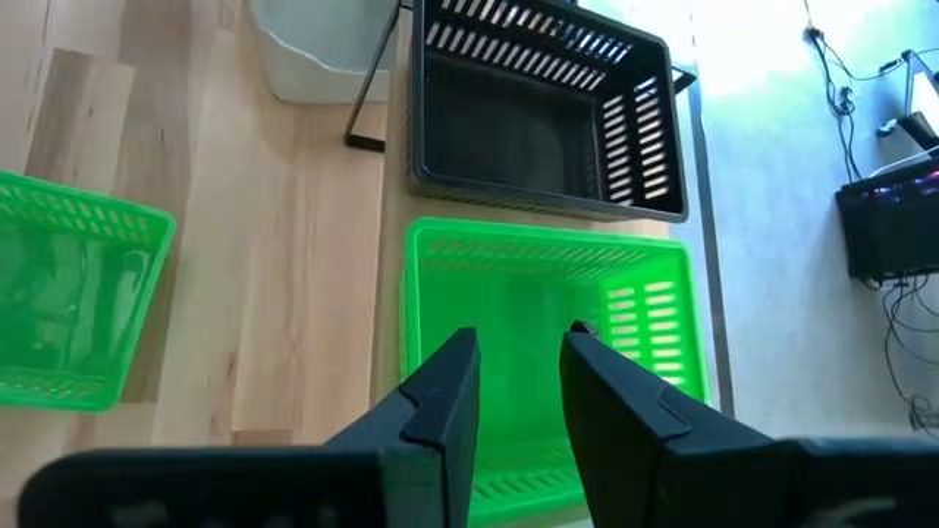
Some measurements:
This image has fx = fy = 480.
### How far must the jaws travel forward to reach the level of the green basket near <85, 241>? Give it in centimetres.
Around 18.8 cm forward.

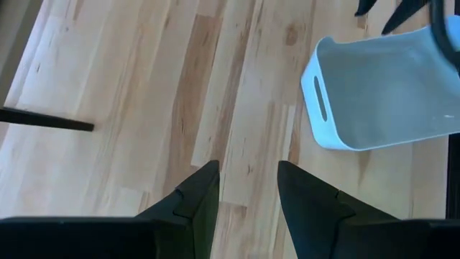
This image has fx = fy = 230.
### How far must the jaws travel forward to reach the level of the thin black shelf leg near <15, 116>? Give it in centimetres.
Around 10.7 cm forward.

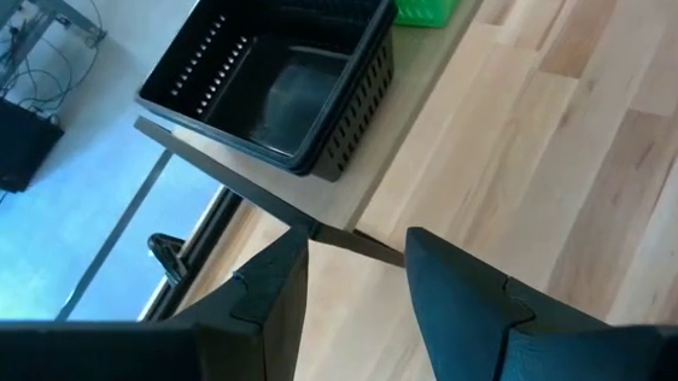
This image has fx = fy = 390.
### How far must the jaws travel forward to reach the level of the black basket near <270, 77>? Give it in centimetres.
Around 21.6 cm forward.

